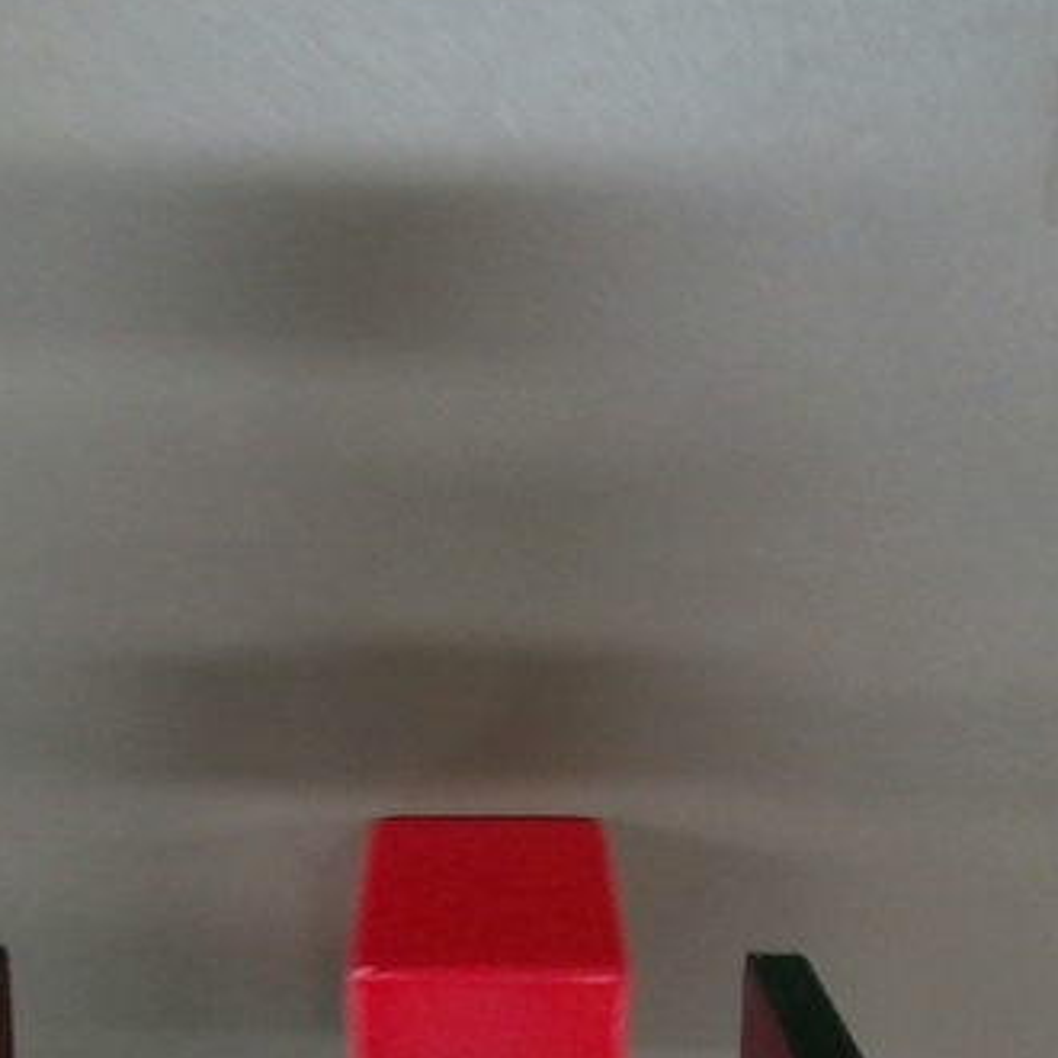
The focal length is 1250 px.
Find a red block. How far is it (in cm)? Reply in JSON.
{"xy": [488, 960], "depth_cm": 21.5}
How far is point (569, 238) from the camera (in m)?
0.221
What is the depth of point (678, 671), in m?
0.248
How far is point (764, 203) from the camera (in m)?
0.219
